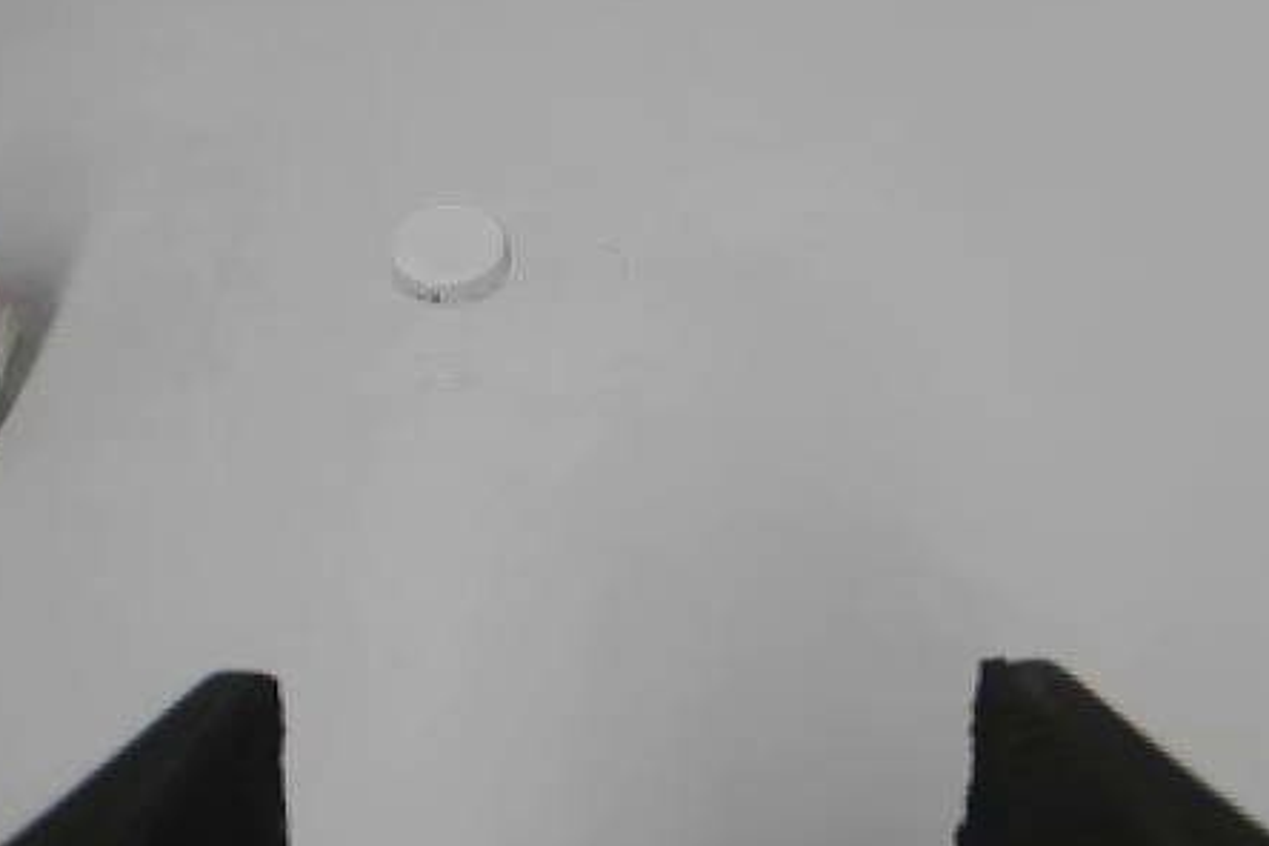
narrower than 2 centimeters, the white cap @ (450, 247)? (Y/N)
N
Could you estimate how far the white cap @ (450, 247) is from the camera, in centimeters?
47.4
